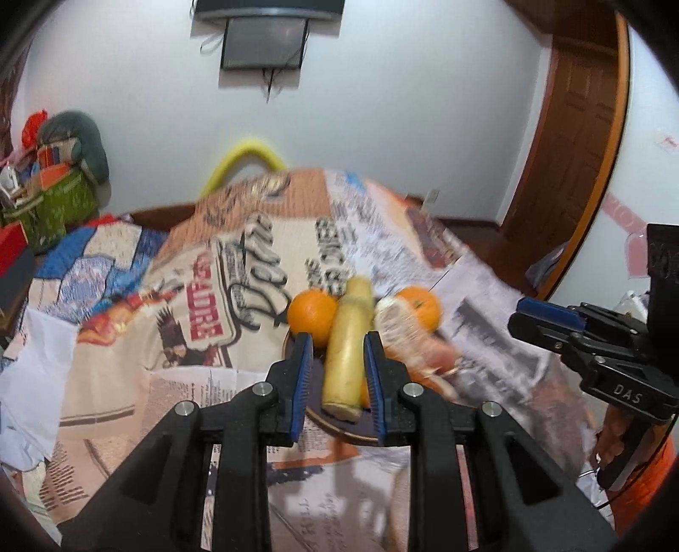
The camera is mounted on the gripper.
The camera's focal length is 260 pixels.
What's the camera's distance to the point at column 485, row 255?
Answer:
Maybe 174.4 centimeters.
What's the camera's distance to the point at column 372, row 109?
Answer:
Maybe 126.3 centimeters.
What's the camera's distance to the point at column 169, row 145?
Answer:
Maybe 103.9 centimeters.
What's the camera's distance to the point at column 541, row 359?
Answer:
Maybe 30.9 centimeters.
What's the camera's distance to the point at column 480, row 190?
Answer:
Maybe 187.0 centimeters.
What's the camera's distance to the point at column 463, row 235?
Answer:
Maybe 192.1 centimeters.
